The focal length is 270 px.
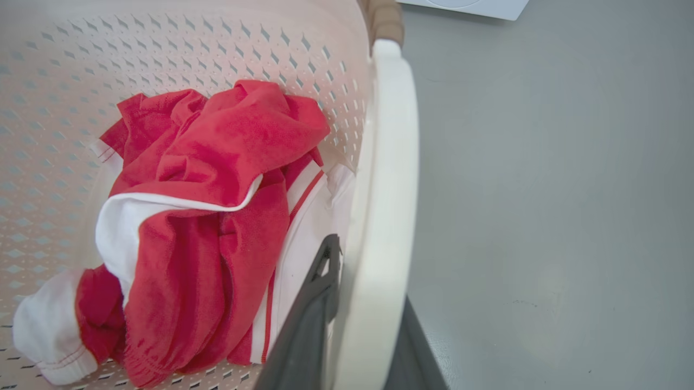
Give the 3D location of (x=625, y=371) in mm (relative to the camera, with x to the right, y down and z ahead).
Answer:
(203, 114, 182)

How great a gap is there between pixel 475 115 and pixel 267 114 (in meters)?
0.179

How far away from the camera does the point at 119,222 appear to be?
0.422 feet

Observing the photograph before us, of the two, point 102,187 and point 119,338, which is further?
point 102,187

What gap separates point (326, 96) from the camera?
0.529ft

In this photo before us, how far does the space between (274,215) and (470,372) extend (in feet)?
0.593

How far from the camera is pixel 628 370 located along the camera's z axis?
0.595 ft

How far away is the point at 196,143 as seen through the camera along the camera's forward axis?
0.451 ft

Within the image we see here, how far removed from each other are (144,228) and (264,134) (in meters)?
0.075

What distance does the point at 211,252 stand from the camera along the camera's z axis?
0.151 meters

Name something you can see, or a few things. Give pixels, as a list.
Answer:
- garment [206, 216]

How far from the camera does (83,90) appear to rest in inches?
7.56

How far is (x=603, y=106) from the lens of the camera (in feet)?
0.711

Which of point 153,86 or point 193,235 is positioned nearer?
point 193,235

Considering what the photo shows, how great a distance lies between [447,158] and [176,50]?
21.5cm

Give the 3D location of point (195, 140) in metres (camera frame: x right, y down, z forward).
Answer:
(-0.078, -0.039, 0.137)

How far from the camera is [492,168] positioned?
0.720 ft
